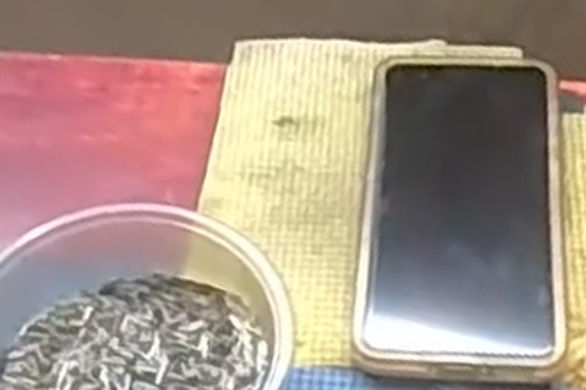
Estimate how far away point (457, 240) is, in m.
0.470
